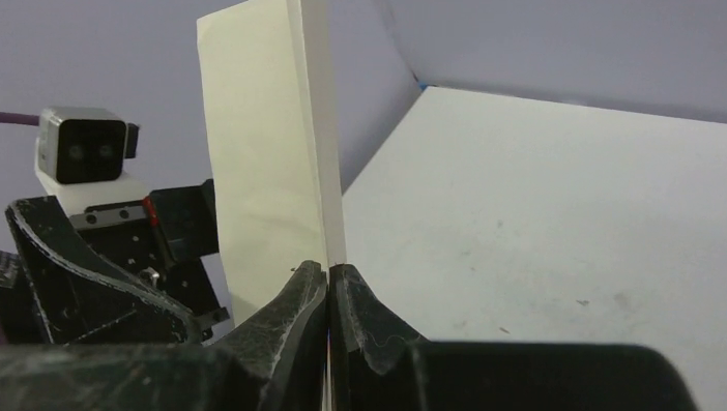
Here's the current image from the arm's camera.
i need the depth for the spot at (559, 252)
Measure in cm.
roughly 56.8 cm
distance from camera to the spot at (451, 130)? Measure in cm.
roughly 79.6 cm
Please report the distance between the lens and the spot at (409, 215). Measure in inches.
roughly 28.6 in
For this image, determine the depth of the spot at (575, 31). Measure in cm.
roughly 59.2 cm
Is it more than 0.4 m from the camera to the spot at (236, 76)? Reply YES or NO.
NO
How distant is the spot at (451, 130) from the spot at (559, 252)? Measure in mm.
roughly 309 mm
